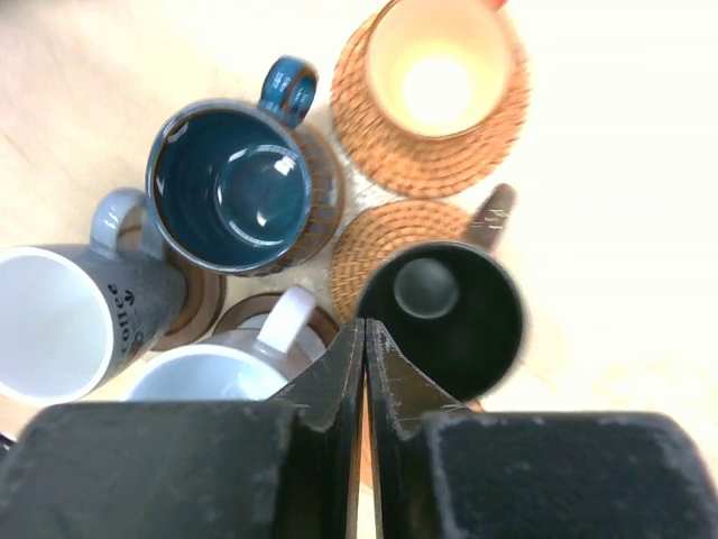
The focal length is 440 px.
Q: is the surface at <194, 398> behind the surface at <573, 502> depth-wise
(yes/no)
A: yes
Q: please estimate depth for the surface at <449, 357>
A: 21.2 centimetres
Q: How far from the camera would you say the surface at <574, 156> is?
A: 24.4 centimetres
